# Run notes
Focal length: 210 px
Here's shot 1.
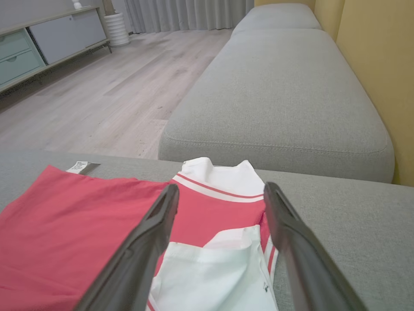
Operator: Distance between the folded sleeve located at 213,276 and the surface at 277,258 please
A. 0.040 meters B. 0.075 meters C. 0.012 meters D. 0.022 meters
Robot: B.
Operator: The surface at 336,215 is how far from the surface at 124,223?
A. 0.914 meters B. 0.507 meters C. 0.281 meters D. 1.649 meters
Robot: C.
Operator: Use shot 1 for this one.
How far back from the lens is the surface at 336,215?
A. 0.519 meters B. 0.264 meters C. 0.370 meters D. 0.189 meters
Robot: B.
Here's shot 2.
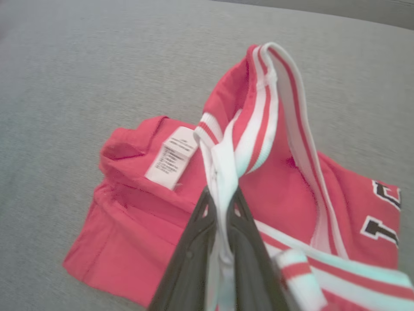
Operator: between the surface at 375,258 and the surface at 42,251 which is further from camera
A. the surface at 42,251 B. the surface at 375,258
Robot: A.
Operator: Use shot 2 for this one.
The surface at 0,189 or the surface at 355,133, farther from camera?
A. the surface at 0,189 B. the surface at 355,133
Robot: A.
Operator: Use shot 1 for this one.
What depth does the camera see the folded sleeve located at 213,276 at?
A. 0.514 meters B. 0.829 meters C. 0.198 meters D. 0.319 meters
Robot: C.
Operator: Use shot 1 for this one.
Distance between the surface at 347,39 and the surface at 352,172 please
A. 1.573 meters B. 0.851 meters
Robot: B.
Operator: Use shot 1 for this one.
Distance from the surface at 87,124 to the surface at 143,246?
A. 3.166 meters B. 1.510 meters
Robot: B.
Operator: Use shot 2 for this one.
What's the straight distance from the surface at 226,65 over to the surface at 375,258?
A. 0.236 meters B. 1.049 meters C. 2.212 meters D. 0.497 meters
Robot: A.
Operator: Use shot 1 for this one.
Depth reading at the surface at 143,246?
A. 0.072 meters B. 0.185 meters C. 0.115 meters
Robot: A.
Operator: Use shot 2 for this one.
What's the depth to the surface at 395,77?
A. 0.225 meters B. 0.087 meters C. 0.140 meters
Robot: A.
